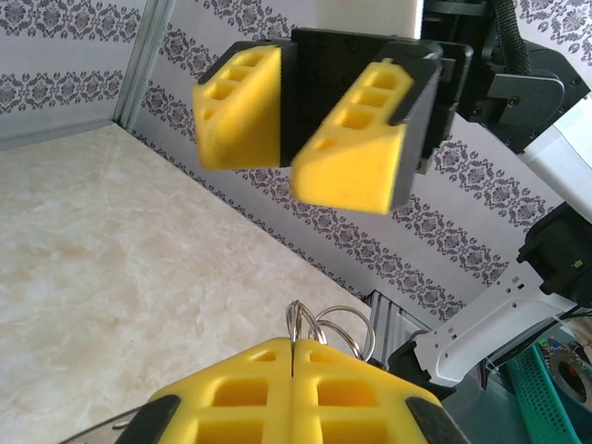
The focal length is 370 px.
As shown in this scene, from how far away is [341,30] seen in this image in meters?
0.178

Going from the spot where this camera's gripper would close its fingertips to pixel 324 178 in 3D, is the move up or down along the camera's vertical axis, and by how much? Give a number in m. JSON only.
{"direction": "up", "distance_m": 0.049}

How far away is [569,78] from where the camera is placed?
22.8 cm

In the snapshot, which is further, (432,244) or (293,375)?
(432,244)

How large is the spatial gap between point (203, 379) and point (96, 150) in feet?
2.506

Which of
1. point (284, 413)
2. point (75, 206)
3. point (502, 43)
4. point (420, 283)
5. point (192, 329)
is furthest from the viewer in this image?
point (420, 283)

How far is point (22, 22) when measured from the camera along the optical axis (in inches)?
21.38

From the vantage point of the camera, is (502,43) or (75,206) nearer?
(502,43)

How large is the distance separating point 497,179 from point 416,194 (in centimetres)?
14.9

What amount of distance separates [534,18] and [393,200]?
0.649 metres

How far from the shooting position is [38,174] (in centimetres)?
59.1

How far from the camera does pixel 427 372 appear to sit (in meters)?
0.491

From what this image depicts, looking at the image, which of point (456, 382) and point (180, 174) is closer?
point (456, 382)

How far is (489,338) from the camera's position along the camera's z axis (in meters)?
0.442

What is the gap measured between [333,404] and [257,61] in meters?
0.143

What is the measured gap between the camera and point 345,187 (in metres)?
0.121

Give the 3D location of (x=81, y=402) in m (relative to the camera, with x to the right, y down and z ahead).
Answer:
(-0.225, 0.192, 0.389)

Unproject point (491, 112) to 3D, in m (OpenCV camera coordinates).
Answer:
(0.127, -0.071, 0.226)

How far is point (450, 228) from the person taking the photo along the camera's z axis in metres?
0.753

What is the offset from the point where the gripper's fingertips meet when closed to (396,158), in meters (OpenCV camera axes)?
(0.034, -0.056, 0.025)

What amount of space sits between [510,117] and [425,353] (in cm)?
37.7

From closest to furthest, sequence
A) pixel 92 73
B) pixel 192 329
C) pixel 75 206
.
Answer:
pixel 192 329 < pixel 75 206 < pixel 92 73

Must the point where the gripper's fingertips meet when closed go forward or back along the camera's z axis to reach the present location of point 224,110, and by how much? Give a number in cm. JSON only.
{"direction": "forward", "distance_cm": 4.6}

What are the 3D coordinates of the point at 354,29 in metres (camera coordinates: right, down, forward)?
(0.032, -0.095, 0.176)

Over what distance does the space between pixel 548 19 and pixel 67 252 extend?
81.5 centimetres

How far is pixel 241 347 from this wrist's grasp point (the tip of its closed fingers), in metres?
0.486

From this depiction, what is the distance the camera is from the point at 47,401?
0.374m
